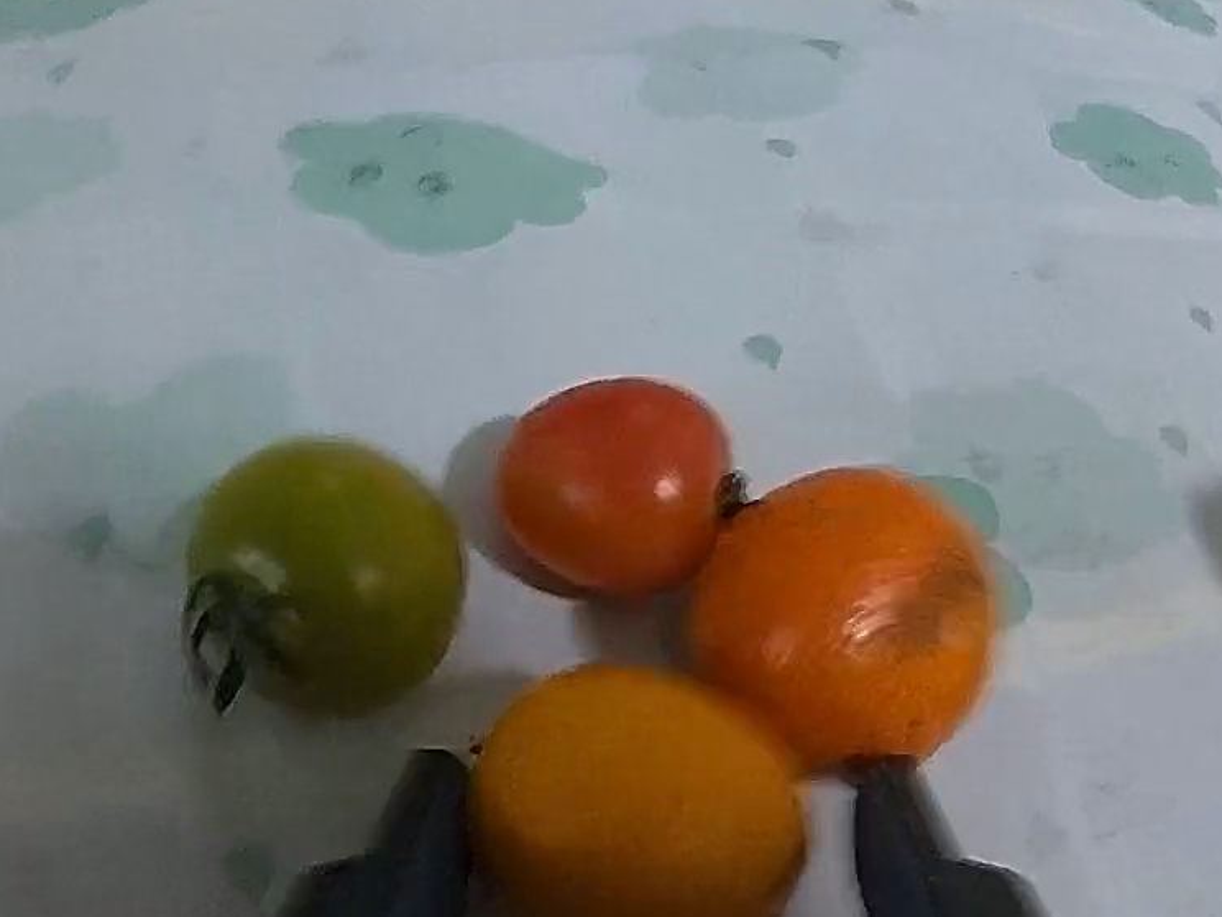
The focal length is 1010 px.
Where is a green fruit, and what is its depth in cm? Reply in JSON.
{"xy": [321, 554], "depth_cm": 11.3}
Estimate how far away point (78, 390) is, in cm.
15.4
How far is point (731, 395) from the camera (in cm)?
18.0
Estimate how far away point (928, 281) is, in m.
0.21
